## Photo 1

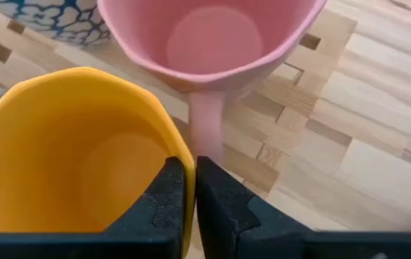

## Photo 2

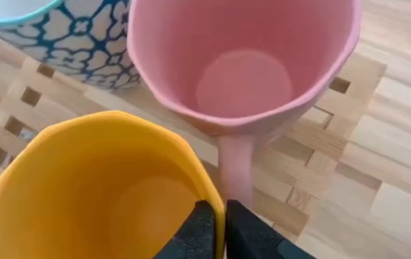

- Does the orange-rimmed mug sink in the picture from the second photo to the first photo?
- no
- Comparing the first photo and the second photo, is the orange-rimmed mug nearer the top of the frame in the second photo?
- no
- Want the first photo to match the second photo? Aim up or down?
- up
